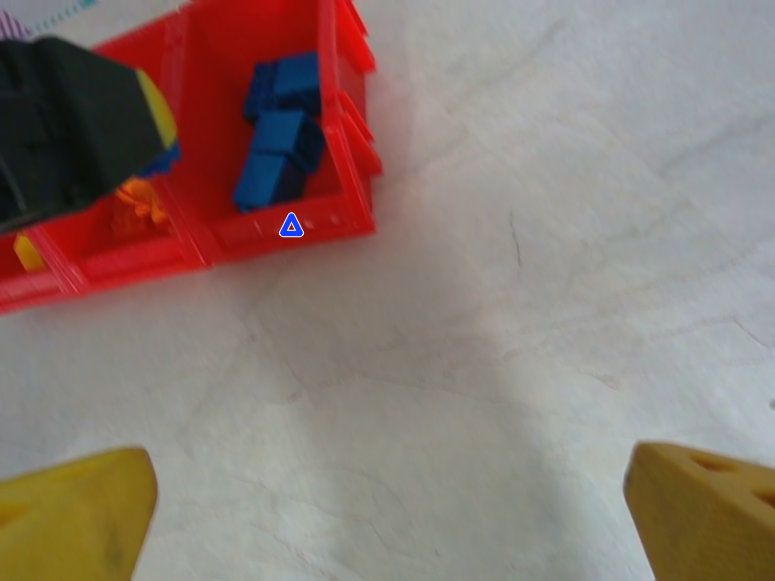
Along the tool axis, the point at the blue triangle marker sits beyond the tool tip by 21.6 cm.
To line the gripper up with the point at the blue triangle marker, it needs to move 5.9 cm to the left.
